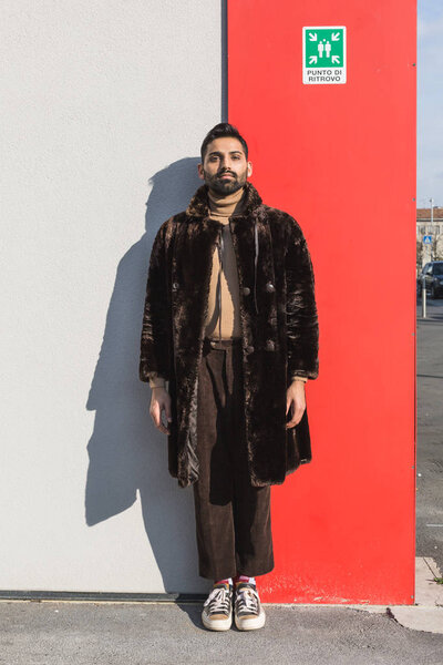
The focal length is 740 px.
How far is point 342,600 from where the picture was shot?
11.1ft

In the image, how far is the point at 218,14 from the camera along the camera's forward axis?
329 cm

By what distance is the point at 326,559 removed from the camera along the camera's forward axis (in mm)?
3402

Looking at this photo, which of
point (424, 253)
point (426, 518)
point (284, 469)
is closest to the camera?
point (284, 469)

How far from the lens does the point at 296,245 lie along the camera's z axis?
3.10 metres

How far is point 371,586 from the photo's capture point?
339cm

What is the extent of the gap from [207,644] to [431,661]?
889 millimetres

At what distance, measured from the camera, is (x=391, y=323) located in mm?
3283

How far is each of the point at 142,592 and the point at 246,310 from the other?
1.48m

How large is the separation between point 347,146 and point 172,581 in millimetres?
2149

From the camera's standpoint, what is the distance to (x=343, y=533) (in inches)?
133

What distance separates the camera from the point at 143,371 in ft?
10.4

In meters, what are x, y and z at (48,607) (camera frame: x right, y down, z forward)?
(-0.80, 1.27, 3.42)

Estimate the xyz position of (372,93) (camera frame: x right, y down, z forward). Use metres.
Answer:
(0.66, -1.04, 3.21)

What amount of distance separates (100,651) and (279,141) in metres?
2.27

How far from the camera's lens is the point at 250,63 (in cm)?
324

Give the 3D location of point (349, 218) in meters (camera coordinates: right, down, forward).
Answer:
(0.56, -0.50, 3.27)

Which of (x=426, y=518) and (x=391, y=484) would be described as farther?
(x=426, y=518)

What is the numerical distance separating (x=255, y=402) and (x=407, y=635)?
1.17m

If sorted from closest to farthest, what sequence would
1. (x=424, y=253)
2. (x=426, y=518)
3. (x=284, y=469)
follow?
(x=284, y=469) < (x=426, y=518) < (x=424, y=253)

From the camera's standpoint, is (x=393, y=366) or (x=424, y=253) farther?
(x=424, y=253)

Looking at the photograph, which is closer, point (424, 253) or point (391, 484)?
point (391, 484)

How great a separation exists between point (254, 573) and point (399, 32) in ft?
7.93
